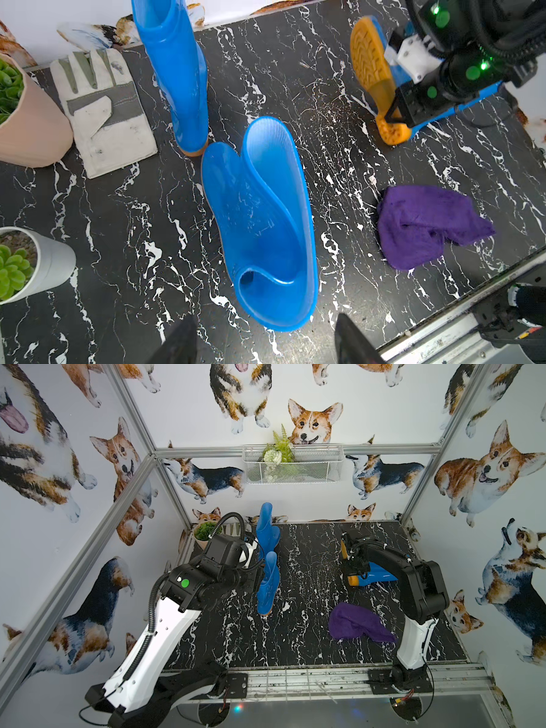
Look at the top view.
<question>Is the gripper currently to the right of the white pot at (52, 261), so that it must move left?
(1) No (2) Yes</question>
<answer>2</answer>
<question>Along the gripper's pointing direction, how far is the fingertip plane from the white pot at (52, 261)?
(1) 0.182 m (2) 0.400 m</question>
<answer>1</answer>
